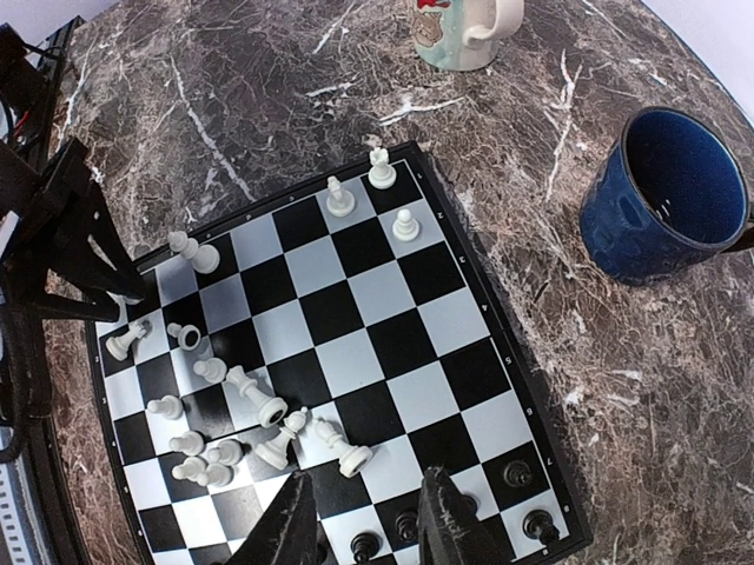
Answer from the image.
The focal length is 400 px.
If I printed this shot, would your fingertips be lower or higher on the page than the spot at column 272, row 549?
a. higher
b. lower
a
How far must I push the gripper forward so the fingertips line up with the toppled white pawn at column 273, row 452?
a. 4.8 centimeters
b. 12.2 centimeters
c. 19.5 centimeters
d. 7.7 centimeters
d
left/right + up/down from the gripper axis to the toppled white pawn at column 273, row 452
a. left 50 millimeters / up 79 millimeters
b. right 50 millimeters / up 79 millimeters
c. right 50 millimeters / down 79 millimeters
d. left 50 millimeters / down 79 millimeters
d
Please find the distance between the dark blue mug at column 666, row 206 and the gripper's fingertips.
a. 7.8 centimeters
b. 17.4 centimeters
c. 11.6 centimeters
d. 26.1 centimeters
d
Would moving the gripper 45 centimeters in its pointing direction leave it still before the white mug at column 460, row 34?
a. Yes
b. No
b
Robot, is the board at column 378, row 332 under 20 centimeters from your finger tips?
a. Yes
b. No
a
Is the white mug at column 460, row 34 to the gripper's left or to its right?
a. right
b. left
a
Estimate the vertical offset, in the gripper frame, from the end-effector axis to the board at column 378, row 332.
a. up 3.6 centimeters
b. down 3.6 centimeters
b
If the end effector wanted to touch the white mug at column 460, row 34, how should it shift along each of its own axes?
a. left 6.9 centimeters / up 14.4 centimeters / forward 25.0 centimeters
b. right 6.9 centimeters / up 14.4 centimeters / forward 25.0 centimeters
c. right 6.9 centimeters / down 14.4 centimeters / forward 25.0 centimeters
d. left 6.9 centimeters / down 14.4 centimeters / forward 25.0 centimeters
b
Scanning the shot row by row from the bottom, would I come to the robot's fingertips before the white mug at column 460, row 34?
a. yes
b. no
a
